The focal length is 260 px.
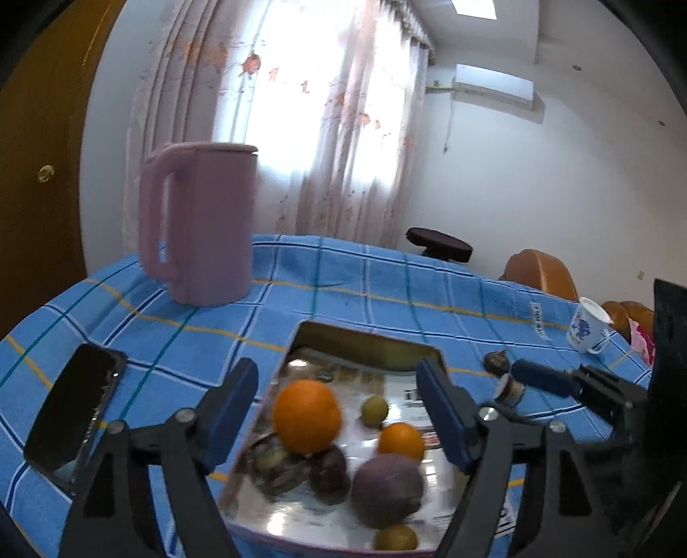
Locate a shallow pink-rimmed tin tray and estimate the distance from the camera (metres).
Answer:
[365, 339], 0.259 metres

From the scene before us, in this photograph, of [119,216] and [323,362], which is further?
[119,216]

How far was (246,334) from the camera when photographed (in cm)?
28.6

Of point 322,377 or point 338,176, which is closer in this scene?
point 322,377

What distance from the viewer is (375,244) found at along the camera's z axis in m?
2.268

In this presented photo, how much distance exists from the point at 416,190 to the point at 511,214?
1000 mm

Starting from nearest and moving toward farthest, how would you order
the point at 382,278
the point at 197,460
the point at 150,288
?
the point at 197,460 < the point at 150,288 < the point at 382,278

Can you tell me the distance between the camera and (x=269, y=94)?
85.7 centimetres

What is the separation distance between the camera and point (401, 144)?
6.480 ft

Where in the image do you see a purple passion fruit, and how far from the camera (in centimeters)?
(387, 489), 10.9 centimeters

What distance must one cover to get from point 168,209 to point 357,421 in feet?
1.056

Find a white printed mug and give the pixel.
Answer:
(589,325)

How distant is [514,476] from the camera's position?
0.500 feet

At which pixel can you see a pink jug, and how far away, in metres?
(202, 223), 0.282 metres

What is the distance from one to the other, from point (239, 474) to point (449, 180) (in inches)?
107.74

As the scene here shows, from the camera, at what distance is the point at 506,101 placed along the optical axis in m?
1.605

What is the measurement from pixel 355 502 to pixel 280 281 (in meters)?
0.348

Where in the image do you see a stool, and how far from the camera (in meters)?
[438, 245], 1.986 meters

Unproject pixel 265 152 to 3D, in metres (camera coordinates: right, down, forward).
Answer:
(-0.316, -0.637, 1.034)

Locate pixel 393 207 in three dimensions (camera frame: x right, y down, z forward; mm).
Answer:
(536, -793, 2300)

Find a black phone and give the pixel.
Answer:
(75, 412)

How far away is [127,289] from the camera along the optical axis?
27.7cm

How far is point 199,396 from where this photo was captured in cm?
19.3
